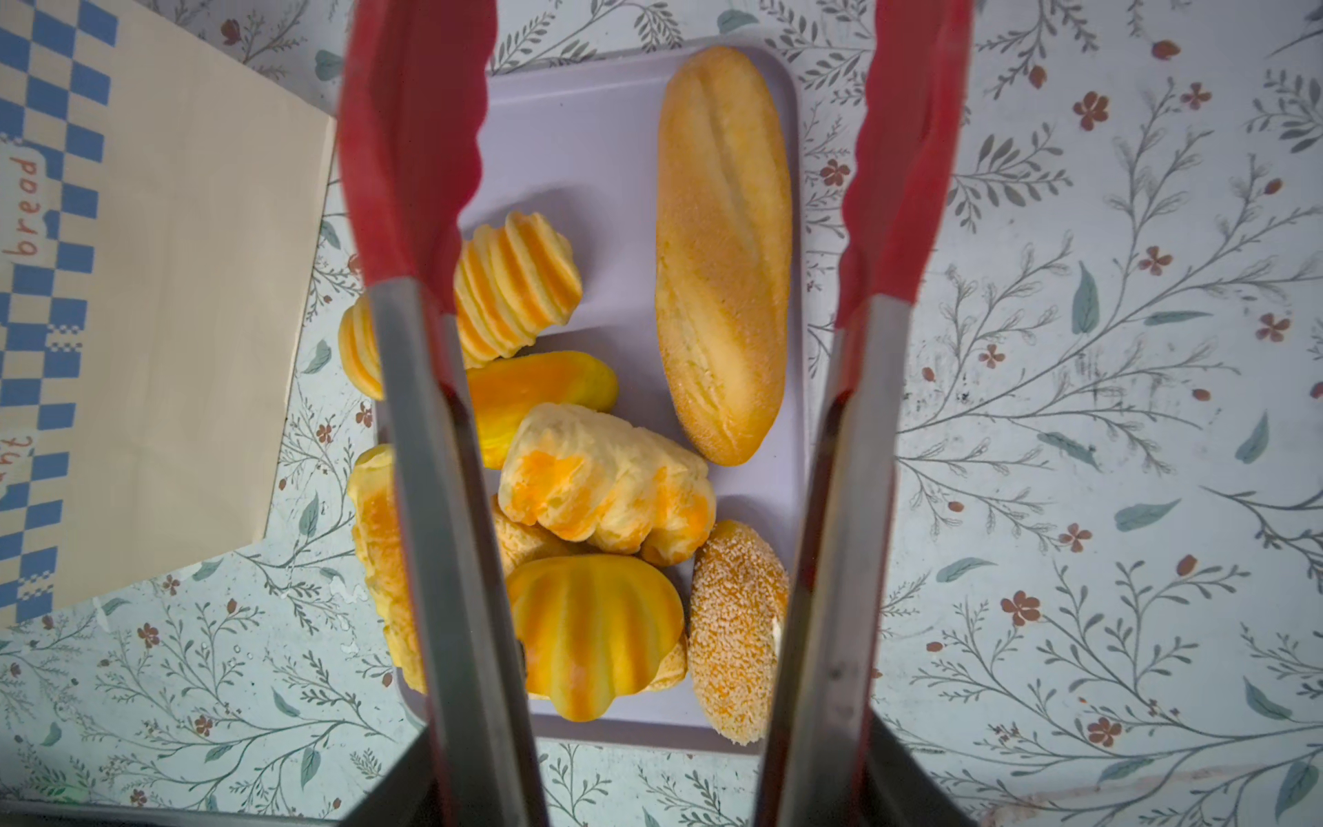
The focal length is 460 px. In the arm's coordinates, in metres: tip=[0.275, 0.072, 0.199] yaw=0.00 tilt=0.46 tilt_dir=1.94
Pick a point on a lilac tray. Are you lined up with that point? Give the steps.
Lilac tray: pixel (572, 129)
Where the gripper would land: (701, 496)
Error right in the image: about -0.080 m
Error up in the image: about 0.195 m
Image right, in the arm's axes = (cos(yaw), sin(yaw)) = (cos(0.00), sin(0.00)) = (1.000, 0.000)
Image up, in the arm's axes = (-sin(yaw), cos(yaw)) = (0.000, 1.000)
Move = error right * image right + error up * image up = -0.080 * (1.000, 0.000) + 0.195 * (0.000, 1.000) = (-0.080, 0.195) m
Goal = tip + move = (0.275, 0.072) + (-0.080, 0.195) = (0.195, 0.267) m
Distance to move = sqrt((-0.080)^2 + 0.195^2) = 0.211 m
Lined up (within 0.02 m)? 0.211 >= 0.02, so no
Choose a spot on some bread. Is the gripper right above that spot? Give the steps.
Bread: pixel (601, 480)
Where the gripper would land: (701, 496)
Error right in the image: about -0.044 m
Error up in the image: about 0.012 m
Image right, in the arm's axes = (cos(yaw), sin(yaw)) = (cos(0.00), sin(0.00)) = (1.000, 0.000)
Image up, in the arm's axes = (-sin(yaw), cos(yaw)) = (0.000, 1.000)
Move = error right * image right + error up * image up = -0.044 * (1.000, 0.000) + 0.012 * (0.000, 1.000) = (-0.044, 0.012) m
Goal = tip + move = (0.275, 0.072) + (-0.044, 0.012) = (0.231, 0.084) m
Distance to move = sqrt((-0.044)^2 + 0.012^2) = 0.046 m
Lined up (within 0.02 m)? 0.046 >= 0.02, so no
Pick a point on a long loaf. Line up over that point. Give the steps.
Long loaf: pixel (722, 250)
Where the gripper would land: (701, 496)
Error right in the image: about 0.010 m
Error up in the image: about 0.111 m
Image right, in the arm's axes = (cos(yaw), sin(yaw)) = (cos(0.00), sin(0.00)) = (1.000, 0.000)
Image up, in the arm's axes = (-sin(yaw), cos(yaw)) = (0.000, 1.000)
Move = error right * image right + error up * image up = 0.010 * (1.000, 0.000) + 0.111 * (0.000, 1.000) = (0.010, 0.111) m
Goal = tip + move = (0.275, 0.072) + (0.010, 0.111) = (0.285, 0.183) m
Distance to move = sqrt(0.010^2 + 0.111^2) = 0.111 m
Lined up before the move (within 0.02 m)? 0.111 >= 0.02, so no
